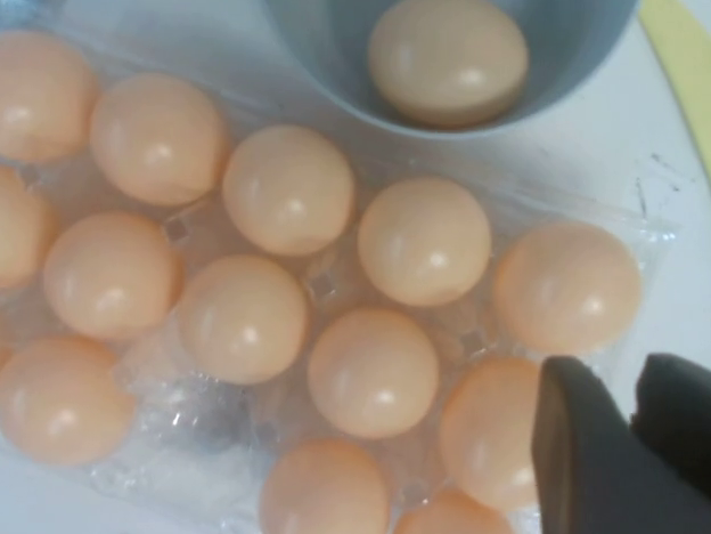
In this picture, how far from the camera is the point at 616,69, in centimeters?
27.0

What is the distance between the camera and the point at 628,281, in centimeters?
21.8

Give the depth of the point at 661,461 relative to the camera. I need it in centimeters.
8.1

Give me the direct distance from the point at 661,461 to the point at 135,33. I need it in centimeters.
26.2

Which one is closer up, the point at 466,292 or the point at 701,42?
point at 466,292

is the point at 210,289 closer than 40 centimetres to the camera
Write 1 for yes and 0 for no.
1

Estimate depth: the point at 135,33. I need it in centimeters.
28.0

